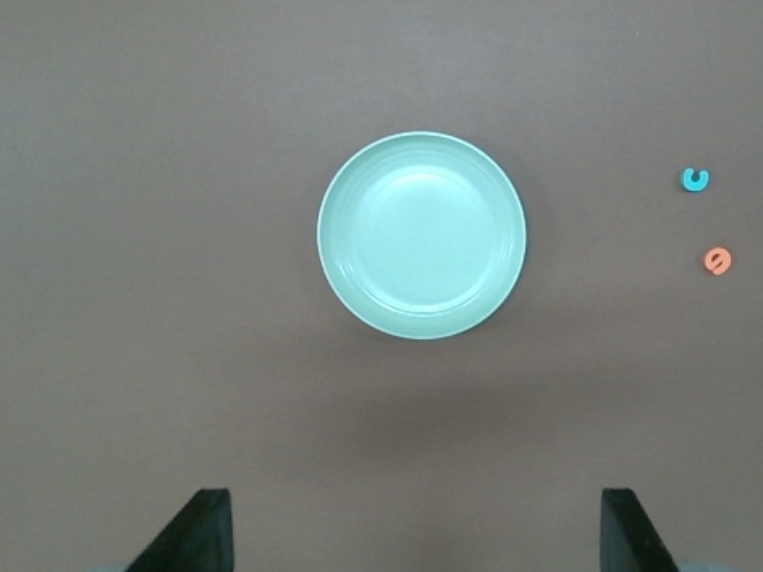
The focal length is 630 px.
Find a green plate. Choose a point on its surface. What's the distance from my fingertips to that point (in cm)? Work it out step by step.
Where the fingertips would meet: at (418, 502), depth ≈ 16.4 cm
Green plate: at (422, 235), depth ≈ 60.9 cm
Forward = object depth - fingertip depth = 60.9 - 16.4 = 44.5 cm
Right of the fingertips ≈ -2.3 cm
Down from the fingertips ≈ -9.2 cm
Distance = sqrt(forward^2 + right^2 + down^2) = sqrt(44.5^2 + (-2.3)^2 + (-9.2)^2) = 45.5 cm
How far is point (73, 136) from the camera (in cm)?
60.1
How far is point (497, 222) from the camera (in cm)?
60.3
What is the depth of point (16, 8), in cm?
58.3
